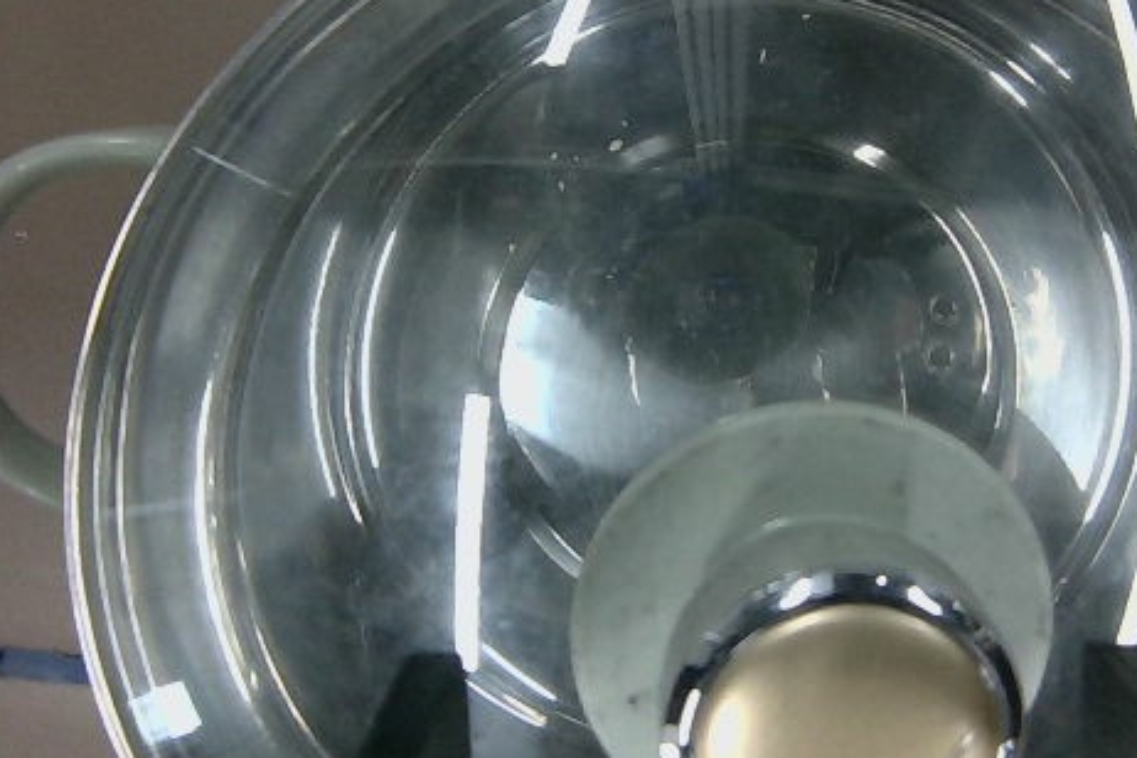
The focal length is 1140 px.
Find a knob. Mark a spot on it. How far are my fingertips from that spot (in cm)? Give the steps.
Where the fingertips would meet: pixel (771, 690), depth ≈ 16.0 cm
Knob: pixel (842, 712), depth ≈ 13.5 cm
Forward = object depth - fingertip depth = 13.5 - 16.0 = -2.5 cm
Right of the fingertips ≈ 0.7 cm
Down from the fingertips ≈ -0.6 cm
Straight-line distance = √(forward² + right² + down²) = √((-2.5)² + 0.7² + (-0.6)²) = 2.7 cm
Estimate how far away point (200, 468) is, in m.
0.19
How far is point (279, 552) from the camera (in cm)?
19.8
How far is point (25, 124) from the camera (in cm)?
30.9
